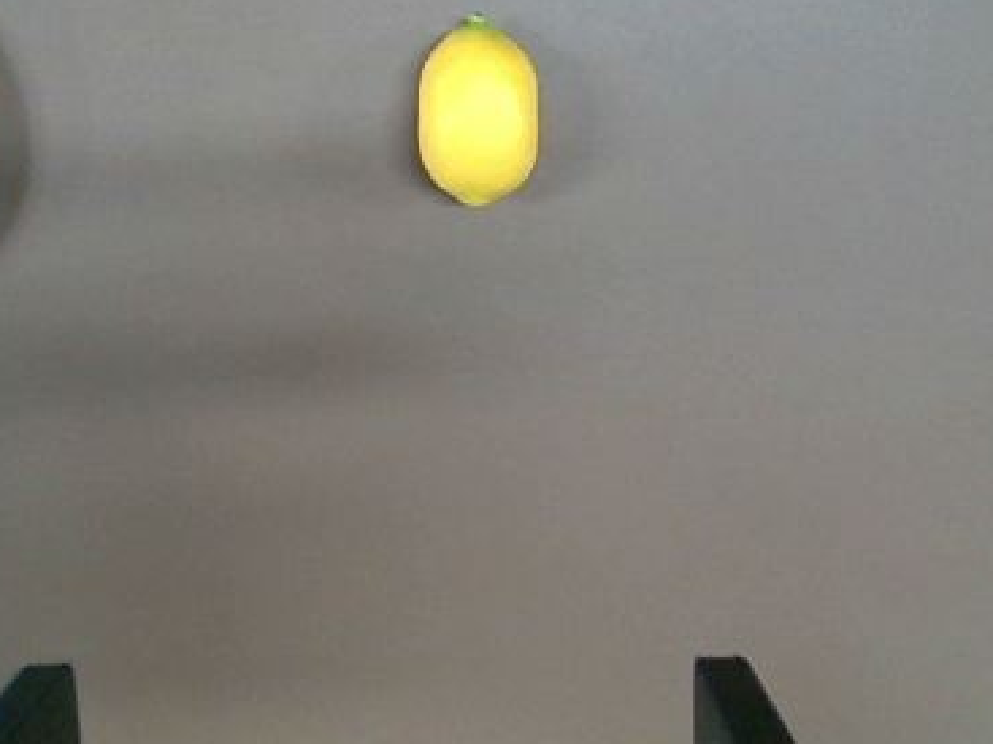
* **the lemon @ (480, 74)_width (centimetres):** 5.6
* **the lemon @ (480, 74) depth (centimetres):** 49.5
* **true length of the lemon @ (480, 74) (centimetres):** 9.4
